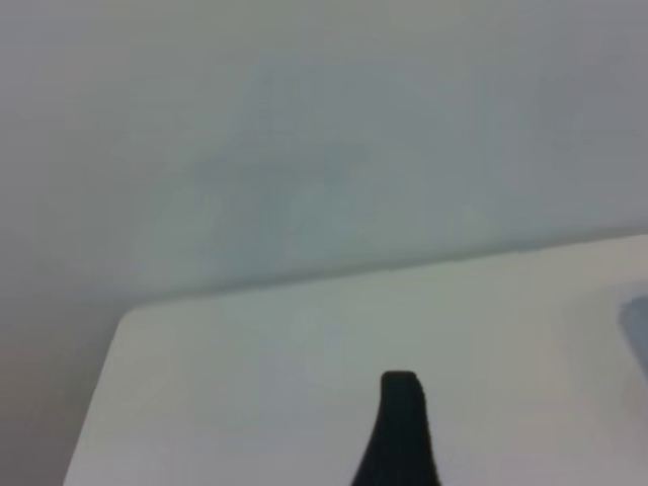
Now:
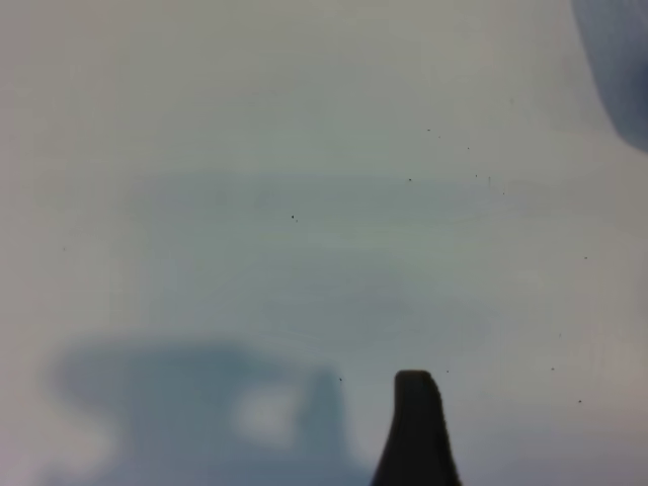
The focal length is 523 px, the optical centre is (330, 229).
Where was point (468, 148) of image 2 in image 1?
out of view
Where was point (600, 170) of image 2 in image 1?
out of view
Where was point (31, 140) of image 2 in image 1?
out of view
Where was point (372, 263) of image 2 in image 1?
out of view
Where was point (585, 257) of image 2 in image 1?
out of view
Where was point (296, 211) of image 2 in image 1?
out of view
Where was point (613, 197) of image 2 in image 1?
out of view
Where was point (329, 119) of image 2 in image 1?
out of view
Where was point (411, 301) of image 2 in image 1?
out of view
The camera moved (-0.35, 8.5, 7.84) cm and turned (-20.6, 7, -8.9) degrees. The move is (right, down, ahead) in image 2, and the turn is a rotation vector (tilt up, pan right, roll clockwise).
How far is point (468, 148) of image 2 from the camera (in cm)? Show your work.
Match in image 1: out of view, so can't triangulate
Depth ≈ 23.0 cm
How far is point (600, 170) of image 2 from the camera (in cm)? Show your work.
Match in image 1: out of view, so can't triangulate
Depth ≈ 23.3 cm
